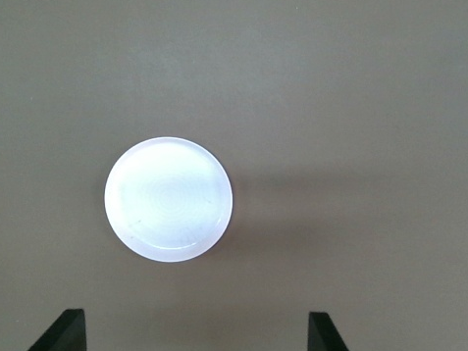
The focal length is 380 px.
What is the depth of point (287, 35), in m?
0.53
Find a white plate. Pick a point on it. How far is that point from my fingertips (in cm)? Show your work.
Where the fingertips would meet: pixel (200, 321), depth ≈ 16.4 cm
White plate: pixel (169, 201), depth ≈ 55.8 cm
Ahead = object depth − fingertip depth = 55.8 − 16.4 = 39.4 cm
Right of the fingertips ≈ -7.1 cm
Down from the fingertips ≈ -3.2 cm
Straight-line distance = √(ahead² + right² + down²) = √(39.4² + (-7.1)² + (-3.2)²) = 40.2 cm
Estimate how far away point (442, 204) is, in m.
0.56
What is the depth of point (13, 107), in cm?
54.4
